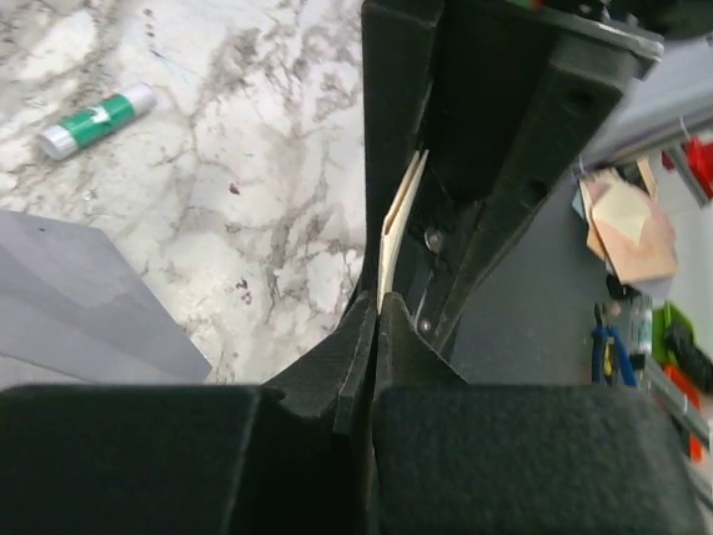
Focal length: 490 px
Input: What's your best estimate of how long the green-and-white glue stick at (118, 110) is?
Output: I'd say 8.3 cm.
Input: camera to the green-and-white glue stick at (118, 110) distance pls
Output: That's 33.5 cm.
